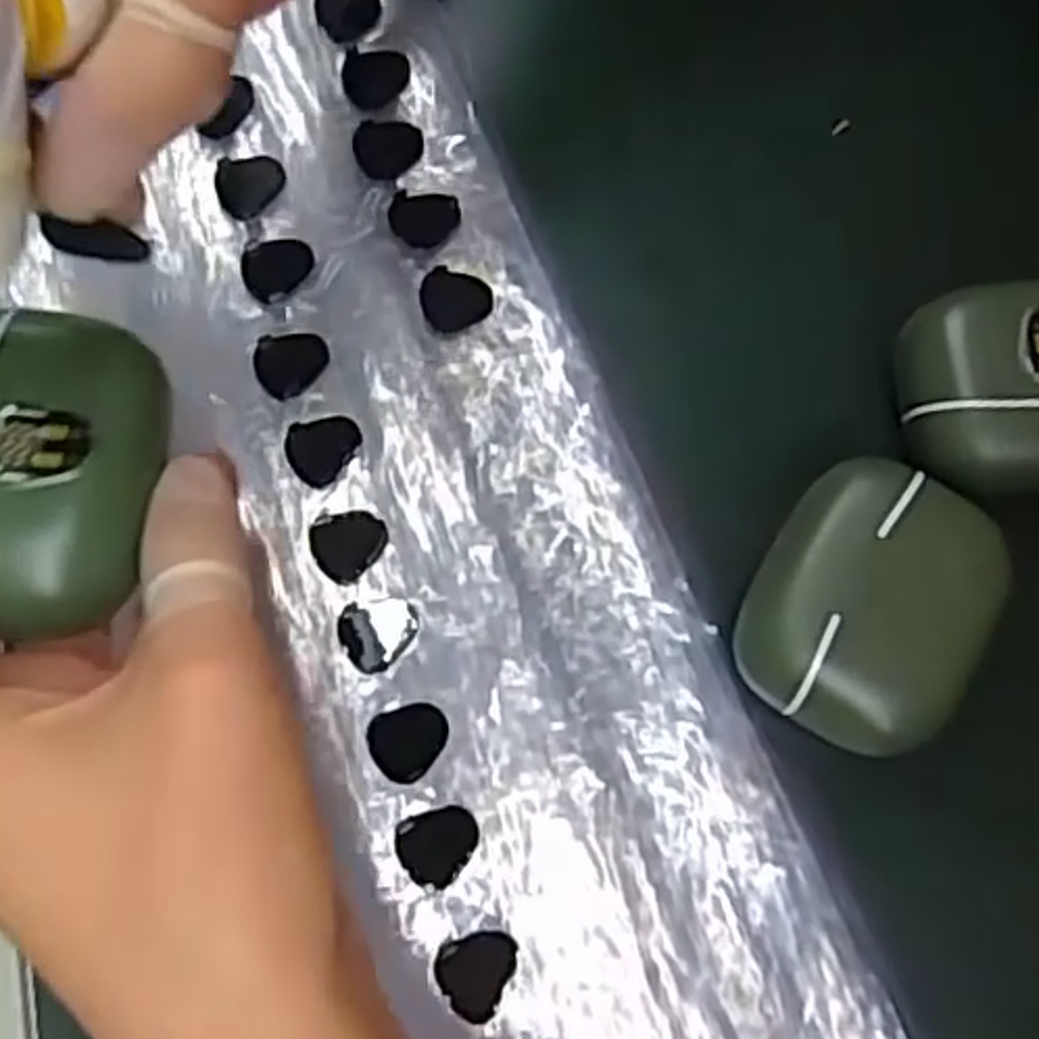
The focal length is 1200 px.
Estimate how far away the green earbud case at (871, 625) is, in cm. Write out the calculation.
Edges: (943, 485), (806, 730)
Actual size ~ 6.1 cm
Apparent size = sqrt((943 - 806)**2 + (730 - 485)**2) = 281 px
Depth = focal length * actual size / apparent size = 1200 * 6.1 / 281 = 26.0 cm
